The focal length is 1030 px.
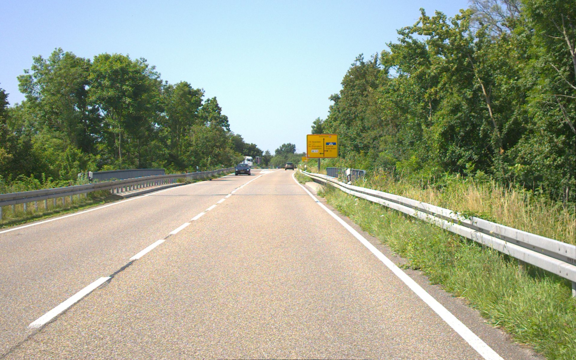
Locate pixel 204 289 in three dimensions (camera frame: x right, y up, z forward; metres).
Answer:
(-0.95, -1.32, 12.05)

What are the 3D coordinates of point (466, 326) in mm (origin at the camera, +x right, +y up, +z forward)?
(1651, -1364, 9392)

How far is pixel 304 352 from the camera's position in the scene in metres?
8.09

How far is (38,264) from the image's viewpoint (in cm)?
1493

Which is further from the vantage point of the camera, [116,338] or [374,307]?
[374,307]

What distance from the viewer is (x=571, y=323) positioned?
7631mm

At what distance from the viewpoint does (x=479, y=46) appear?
35.8 m

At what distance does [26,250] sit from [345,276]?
6652mm

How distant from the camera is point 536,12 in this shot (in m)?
25.4

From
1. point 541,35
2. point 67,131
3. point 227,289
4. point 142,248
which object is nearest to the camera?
point 227,289

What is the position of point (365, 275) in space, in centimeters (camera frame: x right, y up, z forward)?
(104, -130, 1352)

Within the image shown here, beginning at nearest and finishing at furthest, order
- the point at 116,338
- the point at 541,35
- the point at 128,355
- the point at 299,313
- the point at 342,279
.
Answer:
1. the point at 128,355
2. the point at 116,338
3. the point at 299,313
4. the point at 342,279
5. the point at 541,35

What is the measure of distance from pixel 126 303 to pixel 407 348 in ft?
12.3

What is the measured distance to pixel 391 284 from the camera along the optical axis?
1249cm

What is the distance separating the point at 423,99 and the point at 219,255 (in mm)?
29269

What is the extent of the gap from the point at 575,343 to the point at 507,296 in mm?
2388

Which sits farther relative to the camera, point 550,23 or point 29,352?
point 550,23

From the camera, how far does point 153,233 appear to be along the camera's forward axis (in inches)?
840

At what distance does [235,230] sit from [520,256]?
472 inches

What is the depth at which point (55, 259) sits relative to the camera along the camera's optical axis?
15891mm

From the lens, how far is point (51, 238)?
65.8ft

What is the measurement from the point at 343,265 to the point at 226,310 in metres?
4.54
